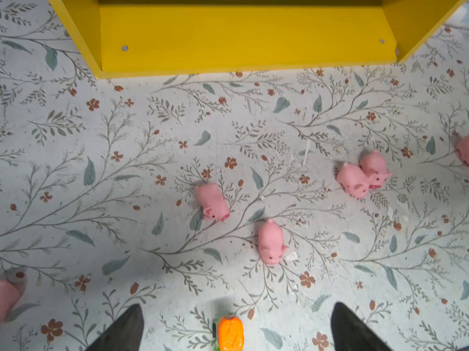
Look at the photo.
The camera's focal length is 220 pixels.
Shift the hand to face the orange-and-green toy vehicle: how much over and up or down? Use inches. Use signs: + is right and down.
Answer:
[-0.2, 4.6]
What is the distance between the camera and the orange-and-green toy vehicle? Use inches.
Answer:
8.3
